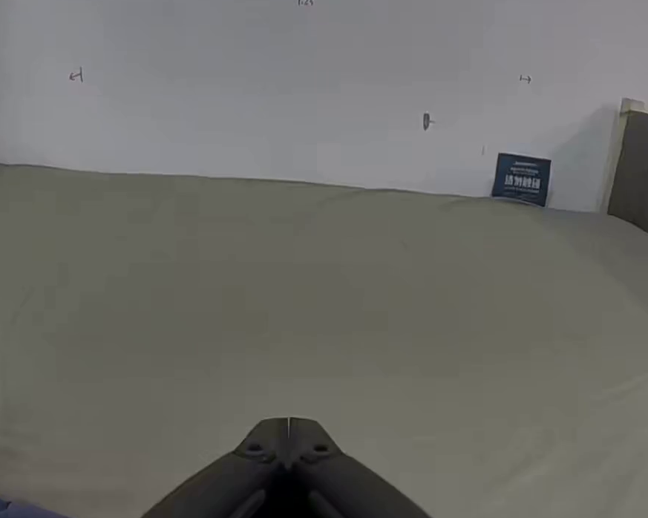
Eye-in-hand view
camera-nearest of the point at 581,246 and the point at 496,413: The point at 496,413.
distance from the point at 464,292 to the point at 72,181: 34.9 inches.
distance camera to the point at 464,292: 21.7 inches.
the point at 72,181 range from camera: 34.6 inches.
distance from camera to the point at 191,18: 36.3 inches.
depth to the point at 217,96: 39.6 inches.
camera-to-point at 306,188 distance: 37.7 inches.
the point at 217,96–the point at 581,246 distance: 36.1 inches.
